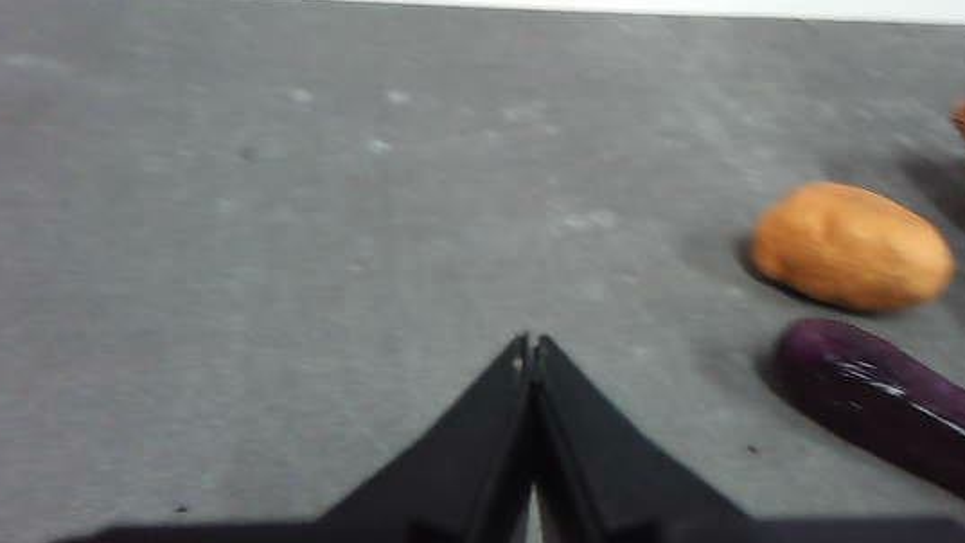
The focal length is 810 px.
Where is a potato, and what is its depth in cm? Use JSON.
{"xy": [847, 247], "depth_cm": 39.6}
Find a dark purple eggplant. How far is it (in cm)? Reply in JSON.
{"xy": [867, 391], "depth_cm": 33.1}
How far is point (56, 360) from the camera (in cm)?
32.7
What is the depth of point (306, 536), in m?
0.056
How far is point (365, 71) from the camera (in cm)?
59.2
